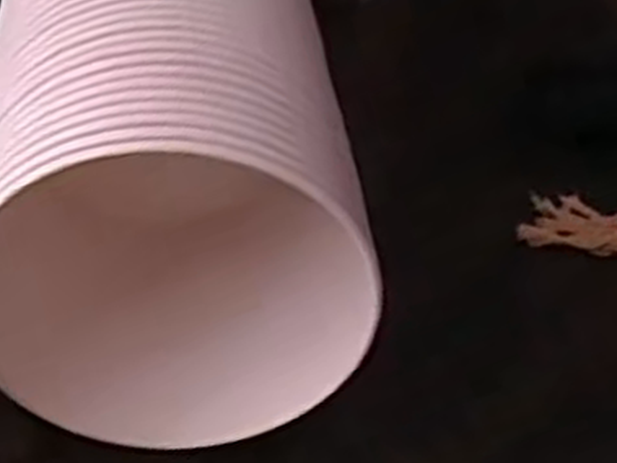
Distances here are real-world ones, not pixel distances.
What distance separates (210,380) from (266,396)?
0.084ft

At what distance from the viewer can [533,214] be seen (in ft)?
2.12

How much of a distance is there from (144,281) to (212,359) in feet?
0.15

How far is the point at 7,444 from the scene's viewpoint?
435 mm

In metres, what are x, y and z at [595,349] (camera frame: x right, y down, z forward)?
(0.148, 0.063, 0.583)

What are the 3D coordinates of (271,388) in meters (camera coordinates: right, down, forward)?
(-0.017, 0.068, 0.448)

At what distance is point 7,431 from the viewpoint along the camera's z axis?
1.437ft

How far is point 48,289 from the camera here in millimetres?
450

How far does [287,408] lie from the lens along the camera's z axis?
44.3cm

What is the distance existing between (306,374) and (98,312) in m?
0.10

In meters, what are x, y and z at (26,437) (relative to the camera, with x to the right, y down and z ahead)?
(-0.124, 0.091, 0.439)

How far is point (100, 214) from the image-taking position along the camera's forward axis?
17.92 inches

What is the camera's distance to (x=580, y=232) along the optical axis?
0.63m

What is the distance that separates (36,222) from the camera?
1.480 feet

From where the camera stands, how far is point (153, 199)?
457mm
